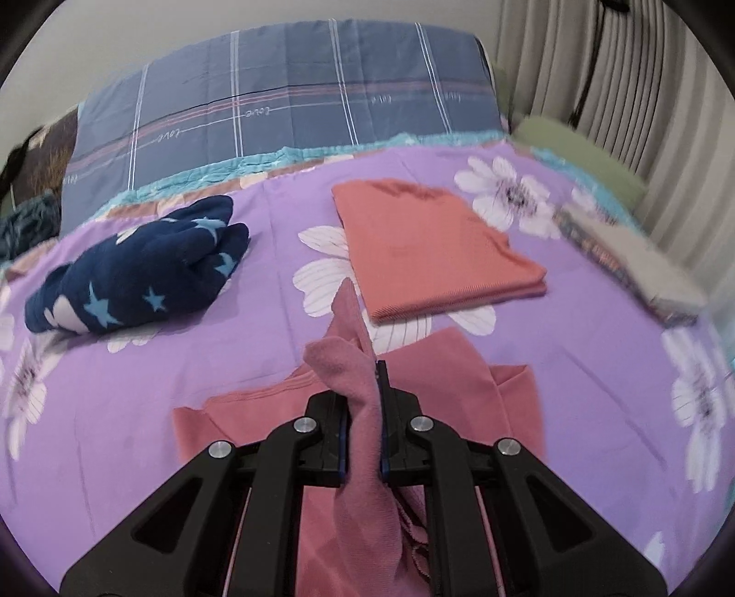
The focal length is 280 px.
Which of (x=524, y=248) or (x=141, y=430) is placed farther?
(x=524, y=248)

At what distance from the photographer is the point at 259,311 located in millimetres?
237

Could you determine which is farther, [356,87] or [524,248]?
[356,87]

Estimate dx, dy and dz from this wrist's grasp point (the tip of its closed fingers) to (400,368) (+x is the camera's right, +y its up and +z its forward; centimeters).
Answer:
(2.6, -1.5, 6.4)

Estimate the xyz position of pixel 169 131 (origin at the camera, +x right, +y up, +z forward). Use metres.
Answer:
(-0.512, 0.438, 0.512)

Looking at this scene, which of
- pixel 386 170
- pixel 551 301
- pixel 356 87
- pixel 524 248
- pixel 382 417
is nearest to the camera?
pixel 382 417

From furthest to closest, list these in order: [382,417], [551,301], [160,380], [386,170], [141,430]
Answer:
1. [386,170]
2. [551,301]
3. [160,380]
4. [141,430]
5. [382,417]

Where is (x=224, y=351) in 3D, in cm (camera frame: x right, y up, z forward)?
(-11.4, -4.3, 20.9)

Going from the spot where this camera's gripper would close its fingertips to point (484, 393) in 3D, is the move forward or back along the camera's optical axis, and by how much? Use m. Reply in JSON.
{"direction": "forward", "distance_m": 0.045}

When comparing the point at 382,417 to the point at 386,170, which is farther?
the point at 386,170

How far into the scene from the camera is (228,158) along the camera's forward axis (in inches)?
22.83

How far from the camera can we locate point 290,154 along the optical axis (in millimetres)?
604

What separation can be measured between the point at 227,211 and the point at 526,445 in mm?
401

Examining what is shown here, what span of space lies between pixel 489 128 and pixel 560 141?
10.34 inches

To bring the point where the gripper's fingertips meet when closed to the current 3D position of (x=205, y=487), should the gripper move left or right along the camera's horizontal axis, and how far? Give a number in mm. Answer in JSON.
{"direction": "left", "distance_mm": 39}

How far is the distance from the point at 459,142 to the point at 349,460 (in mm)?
848

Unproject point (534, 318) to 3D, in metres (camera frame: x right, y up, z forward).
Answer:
(0.159, -0.019, 0.230)

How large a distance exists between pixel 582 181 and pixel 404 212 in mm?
582

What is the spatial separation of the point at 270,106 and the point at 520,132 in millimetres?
863

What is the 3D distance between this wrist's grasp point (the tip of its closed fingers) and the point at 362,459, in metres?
0.056

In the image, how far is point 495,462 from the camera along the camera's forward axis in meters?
0.063

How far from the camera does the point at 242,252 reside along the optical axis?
32.9 centimetres

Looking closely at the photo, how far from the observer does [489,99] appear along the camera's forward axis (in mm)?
742

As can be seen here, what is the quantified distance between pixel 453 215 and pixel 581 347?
9.25 inches

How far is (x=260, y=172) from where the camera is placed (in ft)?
1.839

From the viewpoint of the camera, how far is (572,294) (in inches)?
10.26

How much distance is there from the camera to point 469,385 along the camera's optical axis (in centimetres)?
18.3
